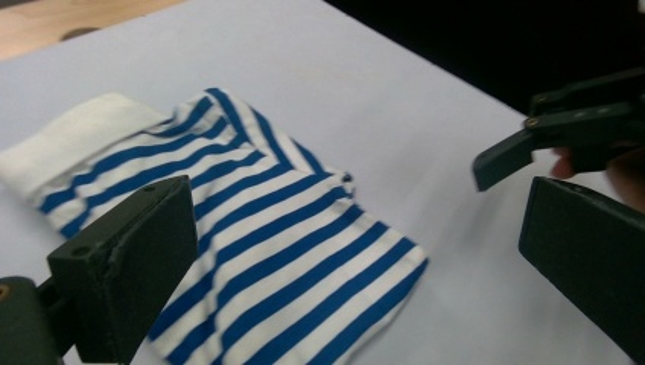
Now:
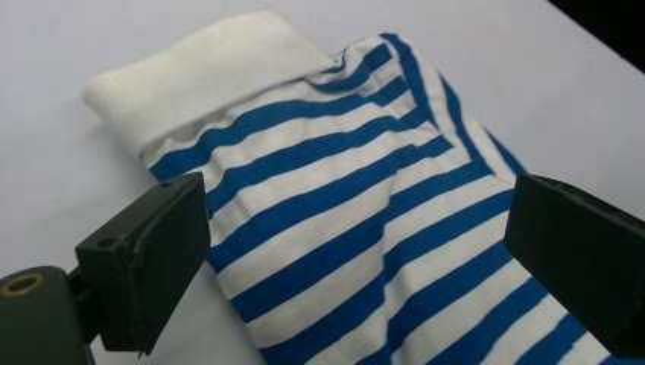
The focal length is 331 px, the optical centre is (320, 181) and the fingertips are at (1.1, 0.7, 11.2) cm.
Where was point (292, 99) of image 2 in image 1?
[134, 147]
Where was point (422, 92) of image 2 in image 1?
[239, 123]
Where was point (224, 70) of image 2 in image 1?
[81, 138]
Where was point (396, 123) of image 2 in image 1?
[220, 148]
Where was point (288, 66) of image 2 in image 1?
[127, 126]
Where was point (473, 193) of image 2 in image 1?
[276, 184]
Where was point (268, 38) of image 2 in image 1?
[110, 111]
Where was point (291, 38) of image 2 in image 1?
[129, 108]
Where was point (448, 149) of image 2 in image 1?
[260, 158]
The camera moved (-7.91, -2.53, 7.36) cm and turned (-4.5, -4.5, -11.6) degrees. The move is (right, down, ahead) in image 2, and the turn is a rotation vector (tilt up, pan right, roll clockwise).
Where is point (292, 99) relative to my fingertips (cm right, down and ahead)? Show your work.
Match in image 1: (134, 147)
Lens distortion: small
Without the rotation = (134, 147) rotated by (4.5, 4.5, 11.6) degrees = (177, 89)
Shift in x = 177 − 292 = -115 px
Pixels from centre = 177 − 320 = -143 px
Depth = (focal length × move right − pixels from centre × move ahead) / shift = (331 × (-7.91) − (-143) × 7.36) / (-115) = (-2618.21 − (-1052.48)) / (-115) = -1565.73 / (-115) = 13.6 cm
Right of the camera = (x − centre x) × depth / focal length = (292 − 320) × 13.6 / 331 = -1.2 cm
Down from the camera = (y − centre y) × depth / focal length = (99 − 181) × 13.6 / 331 = -3.4 cm
From the fingertips = (right, down, depth) − fingertips = (-1.2, -3.4, 13.6) − (1.1, 0.7, 11.2) = (-2.3, -4.1, 2.4) cm
Between the fingers? no
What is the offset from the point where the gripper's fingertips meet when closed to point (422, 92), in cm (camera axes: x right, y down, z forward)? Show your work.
Match in image 1: (239, 123)
Lens distortion: small
Without the rotation = (239, 123) rotated by (4.5, 4.5, 11.6) degrees = (281, 84)
Shift in x = 281 − 422 = -141 px
Pixels from centre = 281 − 320 = -39 px
Depth = (focal length × move right − pixels from centre × move ahead) / shift = (331 × (-7.91) − (-39) × 7.36) / (-141) = (-2618.21 − (-287.04)) / (-141) = -2331.17 / (-141) = 16.5 cm
Right of the camera = (x − centre x) × depth / focal length = (422 − 320) × 16.5 / 331 = 5.1 cm
Down from the camera = (y − centre y) × depth / focal length = (92 − 181) × 16.5 / 331 = -4.4 cm
From the fingertips = (right, down, depth) − fingertips = (5.1, -4.4, 16.5) − (1.1, 0.7, 11.2) = (4.0, -5.1, 5.3) cm
Between the fingers? no
